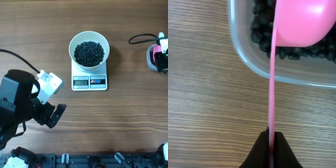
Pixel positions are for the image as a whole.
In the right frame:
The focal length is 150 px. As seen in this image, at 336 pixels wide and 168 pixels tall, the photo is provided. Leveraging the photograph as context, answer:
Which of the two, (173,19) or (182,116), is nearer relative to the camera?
(173,19)

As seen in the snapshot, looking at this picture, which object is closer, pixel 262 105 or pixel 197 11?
pixel 197 11

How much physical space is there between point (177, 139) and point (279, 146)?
0.801 ft

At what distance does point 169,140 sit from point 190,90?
0.110 metres

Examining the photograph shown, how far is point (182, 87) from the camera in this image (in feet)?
0.725

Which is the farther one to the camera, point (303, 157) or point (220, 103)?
point (303, 157)

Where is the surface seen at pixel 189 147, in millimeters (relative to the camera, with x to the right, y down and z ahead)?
(-105, 109, 272)

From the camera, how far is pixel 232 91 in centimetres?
21.6

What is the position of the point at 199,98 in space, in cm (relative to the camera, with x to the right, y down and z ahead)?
(-7.4, 2.0, 22.6)

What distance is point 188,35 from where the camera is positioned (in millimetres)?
189

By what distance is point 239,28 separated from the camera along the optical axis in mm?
111

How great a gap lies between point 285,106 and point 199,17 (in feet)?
0.522

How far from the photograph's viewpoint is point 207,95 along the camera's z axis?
22.3 centimetres

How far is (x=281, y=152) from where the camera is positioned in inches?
2.56

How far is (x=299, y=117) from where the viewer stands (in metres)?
0.225

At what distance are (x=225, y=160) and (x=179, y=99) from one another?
0.139m

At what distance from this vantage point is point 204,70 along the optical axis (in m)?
0.207
